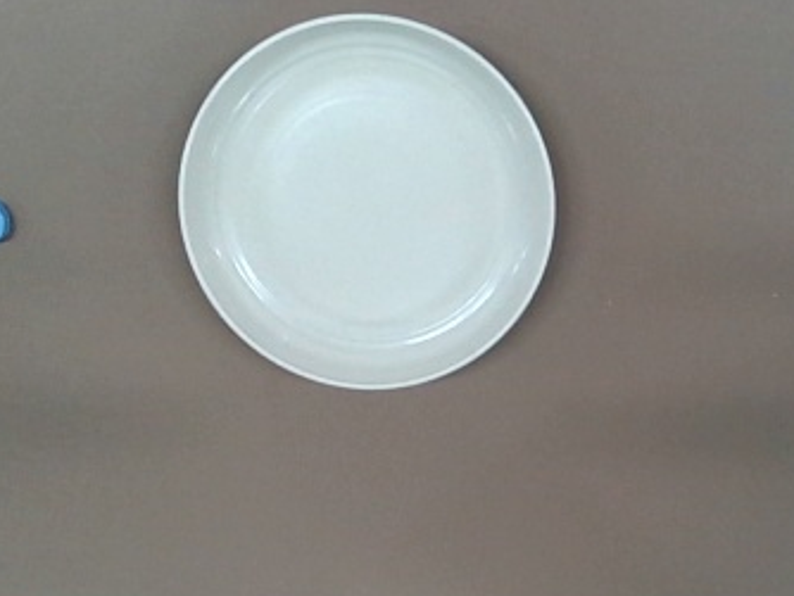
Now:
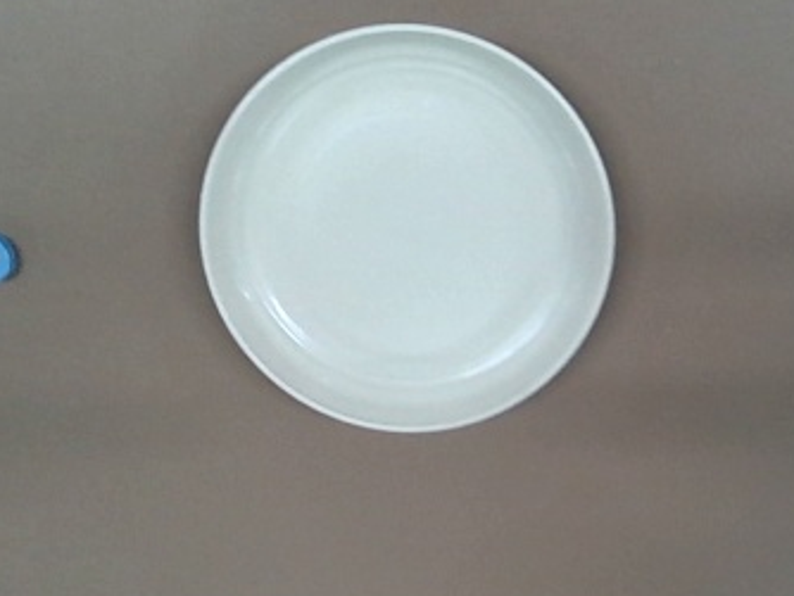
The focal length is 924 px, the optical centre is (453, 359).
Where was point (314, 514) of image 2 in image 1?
[280, 469]
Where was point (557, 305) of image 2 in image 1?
[505, 275]
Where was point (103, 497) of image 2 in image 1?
[84, 449]
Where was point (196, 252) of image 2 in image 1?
[175, 218]
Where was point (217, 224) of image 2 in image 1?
[195, 193]
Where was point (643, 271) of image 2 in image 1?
[585, 247]
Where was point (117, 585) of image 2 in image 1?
[95, 534]
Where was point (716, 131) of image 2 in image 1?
[652, 120]
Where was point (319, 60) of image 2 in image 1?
[290, 45]
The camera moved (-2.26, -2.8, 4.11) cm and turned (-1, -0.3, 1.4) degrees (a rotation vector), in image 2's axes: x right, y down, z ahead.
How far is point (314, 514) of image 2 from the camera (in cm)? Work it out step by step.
In image 1: (280, 469)
Lens distortion: small
Without the rotation = (280, 469) rotated by (1, 0.3, -1.4) degrees = (288, 457)
Parallax in y = 457 − 514 = -57 px
Pixels from centre = 457 − 359 = 98 px
Depth = (focal length × move down − pixels from centre × move ahead) / parallax = (924 × (-2.8) − 98 × 4.11) / (-57) = (-2587.2 − 402.78) / (-57) = -2989.98 / (-57) = 52.5 cm
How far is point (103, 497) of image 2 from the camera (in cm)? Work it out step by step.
In image 1: (84, 449)
Lens distortion: small
Without the rotation = (84, 449) rotated by (1, 0.3, -1.4) degrees = (92, 441)
Parallax in y = 441 − 497 = -56 px
Pixels from centre = 441 − 359 = 82 px
Depth = (focal length × move down − pixels from centre × move ahead) / parallax = (924 × (-2.8) − 82 × 4.11) / (-56) = (-2587.2 − 337.02) / (-56) = -2924.22 / (-56) = 52.2 cm
